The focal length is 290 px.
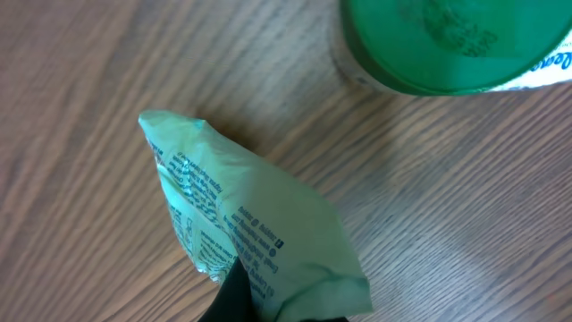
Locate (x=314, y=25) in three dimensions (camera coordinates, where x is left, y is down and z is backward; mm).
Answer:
(-17, -75, -163)

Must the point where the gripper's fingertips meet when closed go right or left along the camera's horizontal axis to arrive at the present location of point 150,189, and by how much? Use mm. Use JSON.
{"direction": "left", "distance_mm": 89}

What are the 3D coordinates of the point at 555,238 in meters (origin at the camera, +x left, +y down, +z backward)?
(-0.170, 0.049, -0.180)

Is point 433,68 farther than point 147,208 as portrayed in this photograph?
No

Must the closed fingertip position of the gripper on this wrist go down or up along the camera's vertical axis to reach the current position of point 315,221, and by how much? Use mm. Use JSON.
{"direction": "up", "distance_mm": 18}

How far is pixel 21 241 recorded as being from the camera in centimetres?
21.3

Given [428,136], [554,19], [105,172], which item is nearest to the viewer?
[554,19]

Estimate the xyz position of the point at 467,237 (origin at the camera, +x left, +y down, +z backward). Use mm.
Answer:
(-118, 50, -184)

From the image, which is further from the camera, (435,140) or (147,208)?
(147,208)

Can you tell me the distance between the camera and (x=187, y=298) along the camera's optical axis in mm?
213

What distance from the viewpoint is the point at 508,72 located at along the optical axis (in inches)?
3.31

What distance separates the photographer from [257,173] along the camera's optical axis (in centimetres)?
8.6

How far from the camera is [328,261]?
7.2cm

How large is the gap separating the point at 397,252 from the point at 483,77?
137 mm

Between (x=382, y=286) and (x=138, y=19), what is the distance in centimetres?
23.1

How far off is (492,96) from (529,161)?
0.046 metres

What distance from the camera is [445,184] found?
17.8cm

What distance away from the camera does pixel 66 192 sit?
20.1 centimetres

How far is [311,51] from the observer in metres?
0.166

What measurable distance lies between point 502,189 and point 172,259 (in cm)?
22.2

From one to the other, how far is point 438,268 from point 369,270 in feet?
0.147

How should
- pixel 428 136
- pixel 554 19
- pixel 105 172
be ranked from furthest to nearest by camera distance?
pixel 105 172 > pixel 428 136 > pixel 554 19

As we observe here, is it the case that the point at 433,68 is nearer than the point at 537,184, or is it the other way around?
the point at 433,68

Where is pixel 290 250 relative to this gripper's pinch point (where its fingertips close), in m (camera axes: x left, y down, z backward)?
(-0.002, -0.012, 0.023)

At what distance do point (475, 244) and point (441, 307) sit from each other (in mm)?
51

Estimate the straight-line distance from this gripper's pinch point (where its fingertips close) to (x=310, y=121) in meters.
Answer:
0.101

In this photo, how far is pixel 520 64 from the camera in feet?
0.272
